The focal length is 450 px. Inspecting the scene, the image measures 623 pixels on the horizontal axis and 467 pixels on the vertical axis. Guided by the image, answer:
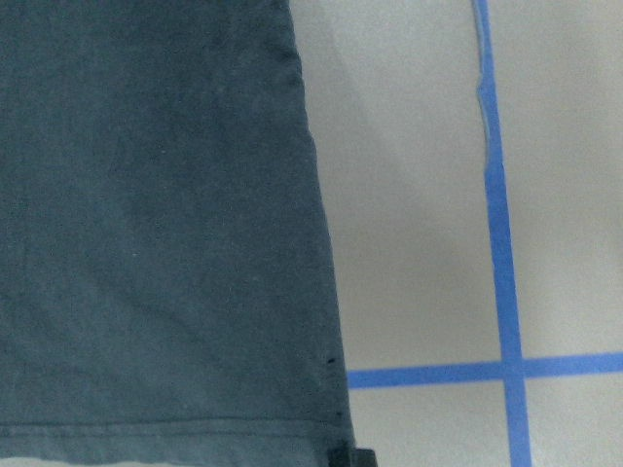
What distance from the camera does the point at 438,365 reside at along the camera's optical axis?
22.7 cm

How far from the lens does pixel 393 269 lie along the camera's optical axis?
230 mm

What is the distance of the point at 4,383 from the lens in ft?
0.751

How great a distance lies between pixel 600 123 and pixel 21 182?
0.969 feet

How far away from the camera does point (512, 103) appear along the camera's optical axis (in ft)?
0.726

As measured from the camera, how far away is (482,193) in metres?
0.224

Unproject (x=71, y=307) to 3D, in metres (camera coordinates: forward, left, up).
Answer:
(0.229, 0.123, -0.039)

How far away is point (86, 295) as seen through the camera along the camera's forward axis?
22.8 cm

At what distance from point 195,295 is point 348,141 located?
10.9 cm

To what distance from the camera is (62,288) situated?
231 mm

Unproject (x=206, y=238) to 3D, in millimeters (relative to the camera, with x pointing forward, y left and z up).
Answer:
(222, 52, -3)

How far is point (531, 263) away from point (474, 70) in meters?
0.099

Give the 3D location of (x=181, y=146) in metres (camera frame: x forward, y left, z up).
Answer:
(0.230, 0.067, 0.044)

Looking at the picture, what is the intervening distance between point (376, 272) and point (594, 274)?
0.105 metres

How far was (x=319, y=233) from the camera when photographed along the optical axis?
217mm

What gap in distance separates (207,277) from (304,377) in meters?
0.066

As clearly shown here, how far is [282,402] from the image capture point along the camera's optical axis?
8.00 inches

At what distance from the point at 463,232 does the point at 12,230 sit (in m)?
0.235
